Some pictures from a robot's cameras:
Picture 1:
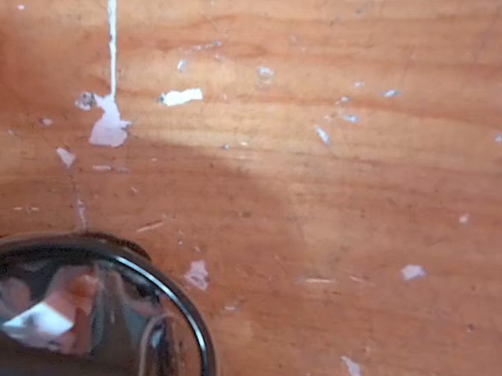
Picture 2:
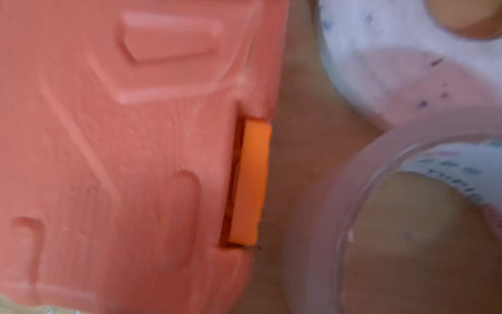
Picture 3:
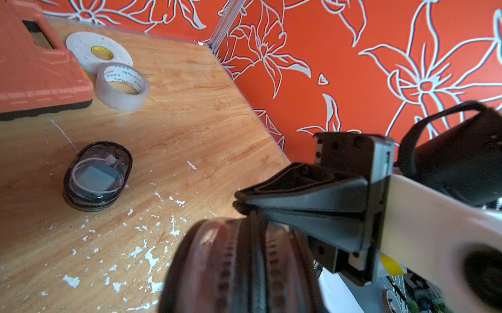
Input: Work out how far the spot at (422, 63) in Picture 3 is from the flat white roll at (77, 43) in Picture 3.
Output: Roughly 865 millimetres
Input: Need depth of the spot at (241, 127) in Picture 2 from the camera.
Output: Roughly 88 millimetres
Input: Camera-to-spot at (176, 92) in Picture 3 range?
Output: Roughly 526 millimetres
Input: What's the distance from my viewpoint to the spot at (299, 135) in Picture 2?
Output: Roughly 138 millimetres
